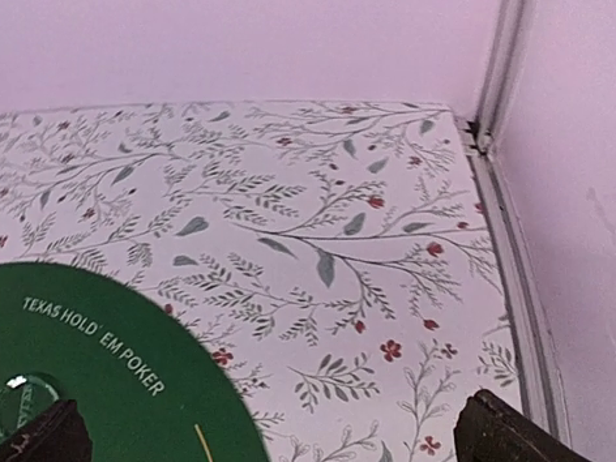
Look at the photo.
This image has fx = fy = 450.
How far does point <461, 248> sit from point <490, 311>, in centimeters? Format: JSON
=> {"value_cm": 6}
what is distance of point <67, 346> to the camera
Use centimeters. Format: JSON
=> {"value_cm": 32}
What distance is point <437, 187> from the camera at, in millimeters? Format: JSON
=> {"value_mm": 428}
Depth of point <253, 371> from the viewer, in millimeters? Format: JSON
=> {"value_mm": 316}
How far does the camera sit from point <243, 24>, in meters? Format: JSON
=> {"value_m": 0.44}
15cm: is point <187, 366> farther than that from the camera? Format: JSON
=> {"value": true}
